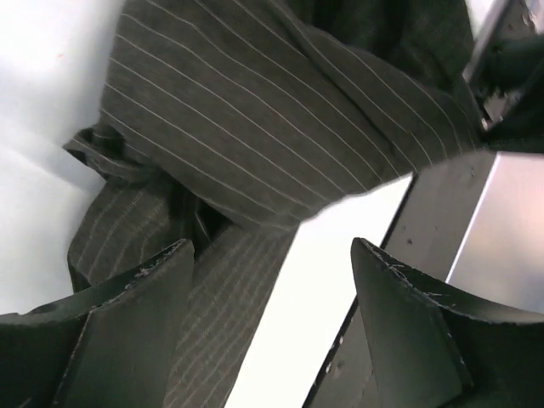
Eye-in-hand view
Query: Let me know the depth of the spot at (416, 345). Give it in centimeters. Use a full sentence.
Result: From the viewpoint of this photo, the spot at (416, 345) is 8.0 cm away.
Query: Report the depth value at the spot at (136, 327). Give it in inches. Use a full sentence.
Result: From the viewpoint of this photo, the spot at (136, 327) is 3.4 in away.
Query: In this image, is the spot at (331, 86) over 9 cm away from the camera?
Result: yes
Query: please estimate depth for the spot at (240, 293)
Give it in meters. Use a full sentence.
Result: Along the camera's viewing axis, the spot at (240, 293) is 0.231 m out.
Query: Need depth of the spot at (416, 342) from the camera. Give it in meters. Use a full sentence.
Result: The estimated depth of the spot at (416, 342) from the camera is 0.080 m.
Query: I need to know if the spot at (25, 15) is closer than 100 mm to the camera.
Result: no
